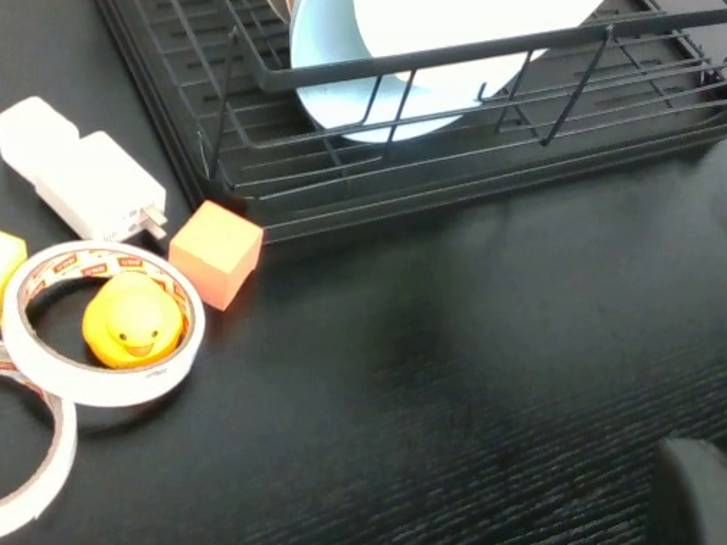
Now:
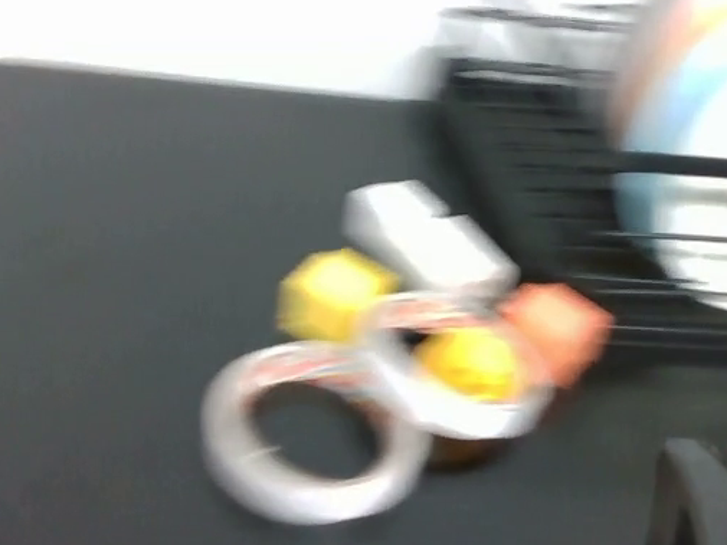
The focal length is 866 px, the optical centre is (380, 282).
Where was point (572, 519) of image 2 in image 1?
[246, 459]
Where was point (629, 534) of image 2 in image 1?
[302, 456]
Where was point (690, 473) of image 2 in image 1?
on the gripper
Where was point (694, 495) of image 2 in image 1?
on the gripper
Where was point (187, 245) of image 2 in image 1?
out of view
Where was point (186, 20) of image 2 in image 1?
out of view
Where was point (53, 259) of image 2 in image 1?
out of view
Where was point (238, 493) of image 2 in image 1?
out of view
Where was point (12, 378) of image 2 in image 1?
out of view
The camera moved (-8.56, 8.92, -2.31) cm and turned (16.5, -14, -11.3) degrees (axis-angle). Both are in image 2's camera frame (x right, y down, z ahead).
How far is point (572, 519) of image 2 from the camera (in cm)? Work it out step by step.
Match in image 1: (246, 459)
Lens distortion: small
Corrected for the turn = (246, 459) rotated by (-16.5, 14, 11.3) degrees = (395, 726)
Parallax in y = 726 - 519 = 207 px
Pixels from centre = 726 - 282 = 444 px
Depth = (focal length * move down - pixels from centre * move ahead) / parallax = (866 * 8.92 - 444 * (-2.31)) / 207 = (7724.72 - (-1025.64)) / 207 = 8750.36 / 207 = 42.3 cm
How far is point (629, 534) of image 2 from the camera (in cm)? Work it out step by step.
Match in image 1: (302, 456)
Lens distortion: small
Corrected for the turn = (302, 456) rotated by (-16.5, 14, 11.3) degrees = (455, 741)
Parallax in y = 741 - 534 = 207 px
Pixels from centre = 741 - 282 = 459 px
Depth = (focal length * move down - pixels from centre * move ahead) / parallax = (866 * 8.92 - 459 * (-2.31)) / 207 = (7724.72 - (-1060.29)) / 207 = 8785.01 / 207 = 42.4 cm
